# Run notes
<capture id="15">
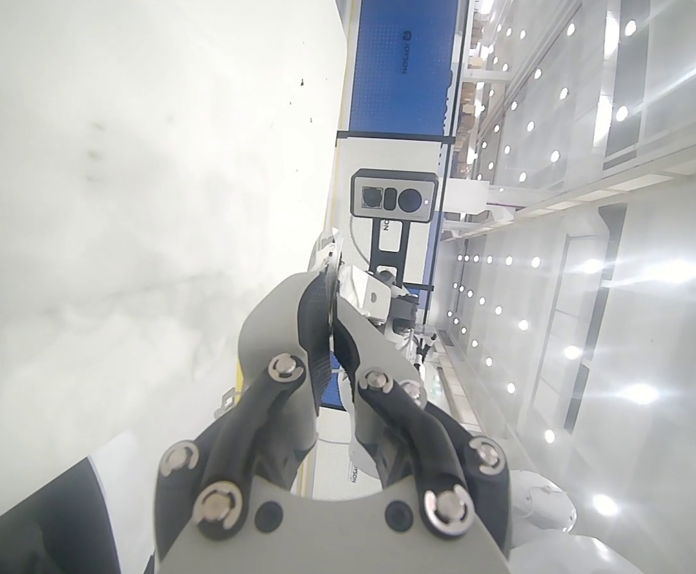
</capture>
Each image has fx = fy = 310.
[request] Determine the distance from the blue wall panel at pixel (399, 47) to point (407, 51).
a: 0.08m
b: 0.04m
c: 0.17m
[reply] a
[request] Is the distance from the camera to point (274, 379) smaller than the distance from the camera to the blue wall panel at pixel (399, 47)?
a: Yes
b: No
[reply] a
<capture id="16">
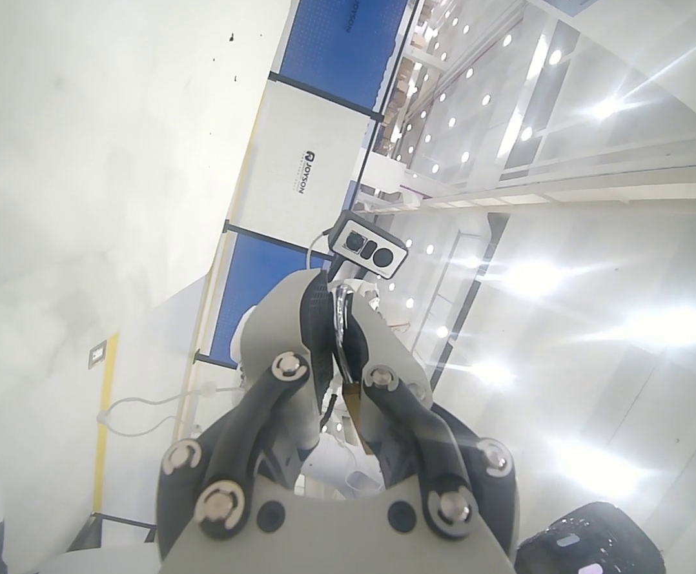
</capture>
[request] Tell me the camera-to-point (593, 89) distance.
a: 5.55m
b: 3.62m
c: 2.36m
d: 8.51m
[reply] b
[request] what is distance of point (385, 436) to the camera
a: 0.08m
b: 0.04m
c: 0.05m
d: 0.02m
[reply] a
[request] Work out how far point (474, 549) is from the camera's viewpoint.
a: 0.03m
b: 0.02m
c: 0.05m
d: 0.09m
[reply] c
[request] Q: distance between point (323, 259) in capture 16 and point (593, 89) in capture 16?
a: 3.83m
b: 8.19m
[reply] a
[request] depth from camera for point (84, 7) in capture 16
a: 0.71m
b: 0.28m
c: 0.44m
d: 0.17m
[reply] d
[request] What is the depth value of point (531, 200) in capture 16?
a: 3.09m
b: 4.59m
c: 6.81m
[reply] b
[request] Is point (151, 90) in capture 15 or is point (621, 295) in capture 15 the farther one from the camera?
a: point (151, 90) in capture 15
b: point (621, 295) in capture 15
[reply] b
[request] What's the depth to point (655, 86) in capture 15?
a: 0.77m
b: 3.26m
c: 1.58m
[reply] b
